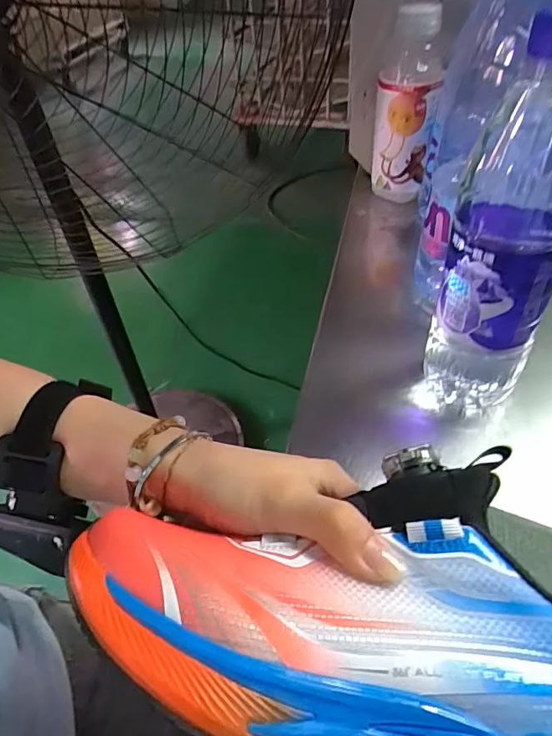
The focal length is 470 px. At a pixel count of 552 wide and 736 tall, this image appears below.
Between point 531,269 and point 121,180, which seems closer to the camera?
point 531,269

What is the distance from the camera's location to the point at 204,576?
0.185 metres

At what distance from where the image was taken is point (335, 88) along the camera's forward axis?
6.386ft

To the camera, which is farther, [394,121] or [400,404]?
[394,121]

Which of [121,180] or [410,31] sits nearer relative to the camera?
[410,31]

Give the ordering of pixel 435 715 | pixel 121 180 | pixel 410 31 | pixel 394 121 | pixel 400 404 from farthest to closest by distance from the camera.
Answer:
pixel 121 180, pixel 394 121, pixel 410 31, pixel 400 404, pixel 435 715

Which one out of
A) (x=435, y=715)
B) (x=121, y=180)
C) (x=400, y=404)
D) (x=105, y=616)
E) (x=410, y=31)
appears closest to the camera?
(x=435, y=715)

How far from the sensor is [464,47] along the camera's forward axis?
417 mm

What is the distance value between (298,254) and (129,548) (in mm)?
1637

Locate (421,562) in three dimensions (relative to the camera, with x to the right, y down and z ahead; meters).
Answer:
(0.057, 0.076, 0.185)

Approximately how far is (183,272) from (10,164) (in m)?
1.361

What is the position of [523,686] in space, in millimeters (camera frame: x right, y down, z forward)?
(81, 105, 157)

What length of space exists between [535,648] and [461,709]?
0.034 m

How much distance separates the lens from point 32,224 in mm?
676

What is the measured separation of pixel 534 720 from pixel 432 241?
31.5 cm

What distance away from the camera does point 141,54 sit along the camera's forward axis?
482 millimetres

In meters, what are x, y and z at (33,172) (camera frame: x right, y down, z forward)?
(-0.318, -0.256, 0.616)

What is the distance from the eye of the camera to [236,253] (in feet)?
6.224

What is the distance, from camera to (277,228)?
1781 mm

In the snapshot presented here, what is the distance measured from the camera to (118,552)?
0.203 metres

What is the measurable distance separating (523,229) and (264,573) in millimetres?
243

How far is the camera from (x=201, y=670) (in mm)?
157

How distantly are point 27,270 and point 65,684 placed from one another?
0.551 meters
